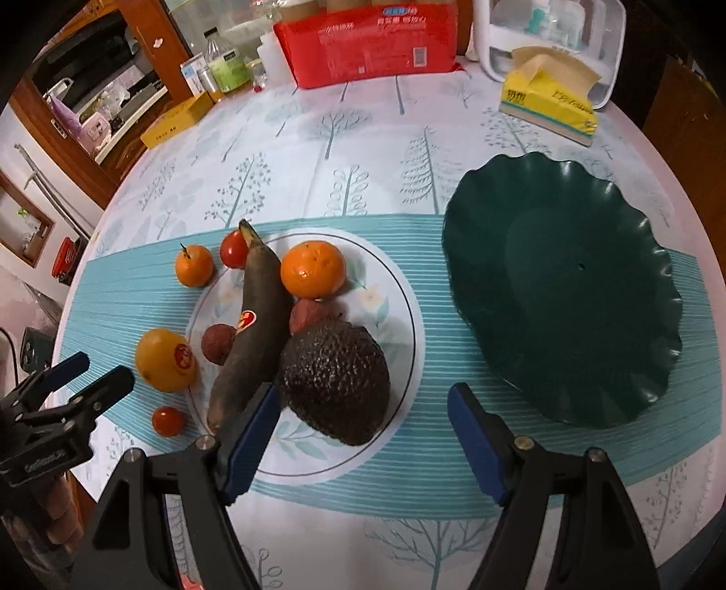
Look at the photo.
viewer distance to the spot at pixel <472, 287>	16.8 cm.
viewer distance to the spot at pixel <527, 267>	18.1 cm.
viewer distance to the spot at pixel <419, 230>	21.4 cm.
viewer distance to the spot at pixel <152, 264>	26.2 cm.
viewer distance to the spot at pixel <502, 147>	24.0 cm.
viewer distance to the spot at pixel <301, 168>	26.8 cm.
